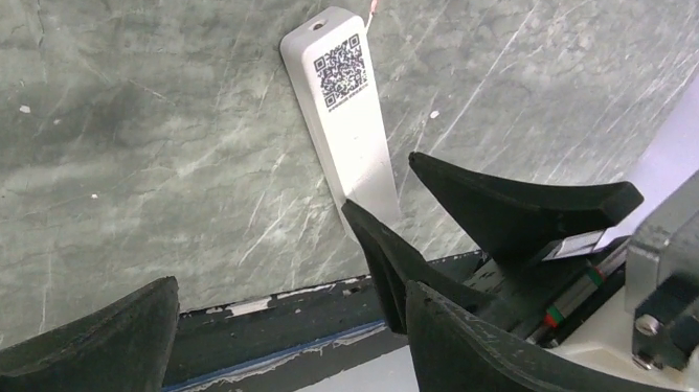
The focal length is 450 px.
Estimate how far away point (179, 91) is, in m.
0.189
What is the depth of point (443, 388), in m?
0.107
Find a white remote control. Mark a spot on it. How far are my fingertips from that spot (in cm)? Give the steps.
Where the fingertips would meet: at (290, 289), depth ≈ 14.9 cm
White remote control: at (327, 58), depth ≈ 19.7 cm
Ahead = object depth − fingertip depth = 19.7 − 14.9 = 4.8 cm
Right of the fingertips ≈ 1.4 cm
Down from the fingertips ≈ -9.5 cm
Distance = √(ahead² + right² + down²) = √(4.8² + 1.4² + (-9.5)²) = 10.7 cm
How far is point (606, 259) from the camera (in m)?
0.182
